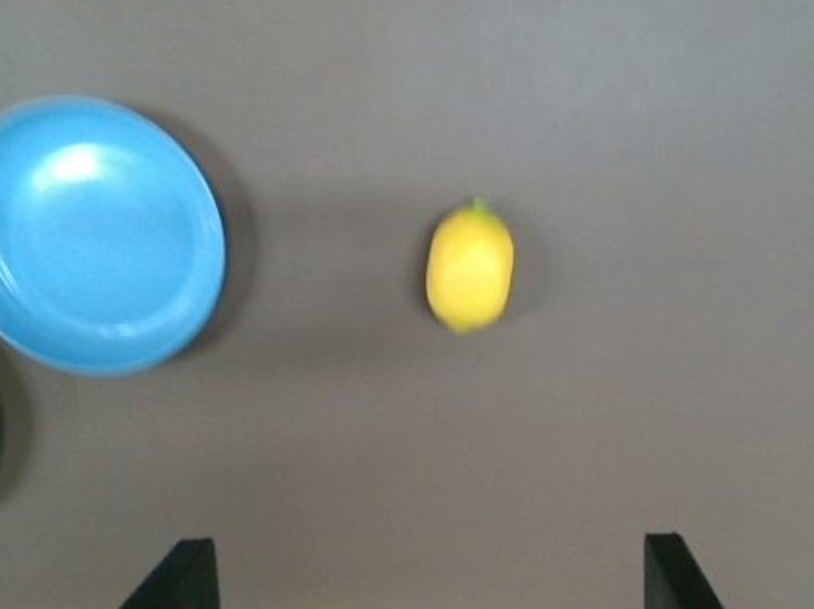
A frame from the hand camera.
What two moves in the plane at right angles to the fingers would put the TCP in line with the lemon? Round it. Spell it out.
Right: one centimetre, then up: three centimetres
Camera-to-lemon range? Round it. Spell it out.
Forty-nine centimetres
